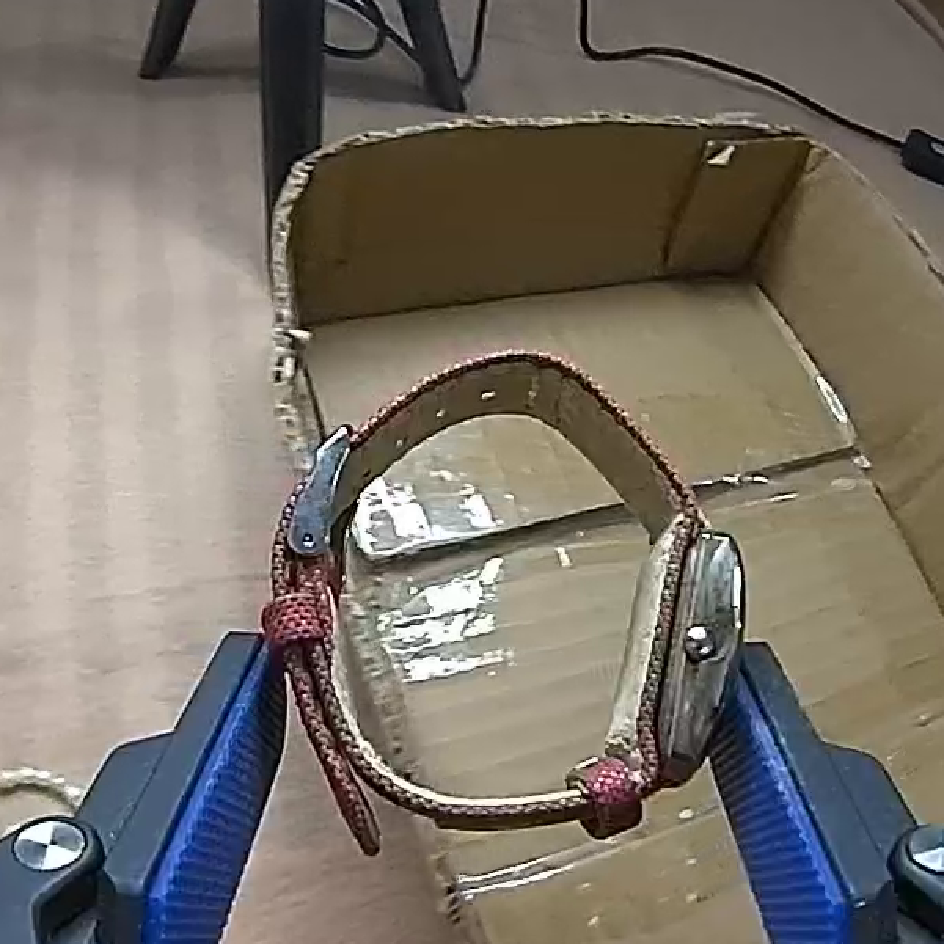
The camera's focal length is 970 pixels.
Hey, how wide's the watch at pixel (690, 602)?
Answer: 5.3 cm
